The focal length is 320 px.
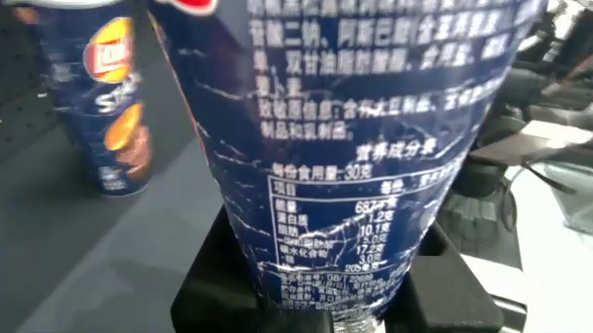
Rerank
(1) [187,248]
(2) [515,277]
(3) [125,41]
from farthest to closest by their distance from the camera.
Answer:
(2) [515,277], (1) [187,248], (3) [125,41]

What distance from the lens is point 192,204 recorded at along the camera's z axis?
0.344m

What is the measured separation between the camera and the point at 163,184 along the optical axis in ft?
1.165

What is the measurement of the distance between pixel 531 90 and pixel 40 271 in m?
0.559

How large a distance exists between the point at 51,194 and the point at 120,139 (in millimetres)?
113

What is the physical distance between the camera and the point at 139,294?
0.270m

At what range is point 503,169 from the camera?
0.454m

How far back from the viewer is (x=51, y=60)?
0.716ft

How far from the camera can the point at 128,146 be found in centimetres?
29.6

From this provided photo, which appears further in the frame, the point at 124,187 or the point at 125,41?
the point at 124,187

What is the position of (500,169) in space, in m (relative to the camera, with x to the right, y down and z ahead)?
(0.284, 0.004, 0.452)

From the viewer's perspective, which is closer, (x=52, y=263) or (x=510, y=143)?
(x=52, y=263)

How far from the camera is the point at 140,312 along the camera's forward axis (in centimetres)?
26.0

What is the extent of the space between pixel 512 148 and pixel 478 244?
0.438 feet

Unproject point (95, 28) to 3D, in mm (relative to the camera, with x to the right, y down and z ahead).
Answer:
(-132, -91, 210)

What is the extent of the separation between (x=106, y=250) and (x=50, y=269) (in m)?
0.044

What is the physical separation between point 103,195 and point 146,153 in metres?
0.066

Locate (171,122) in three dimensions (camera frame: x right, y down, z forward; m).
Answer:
(-0.165, -0.058, 0.425)

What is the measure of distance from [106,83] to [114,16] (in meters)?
0.051

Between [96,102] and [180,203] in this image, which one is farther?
[180,203]

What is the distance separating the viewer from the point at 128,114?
0.275 metres

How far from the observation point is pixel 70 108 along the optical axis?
0.248 metres

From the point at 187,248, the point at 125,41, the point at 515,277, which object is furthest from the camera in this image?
the point at 515,277
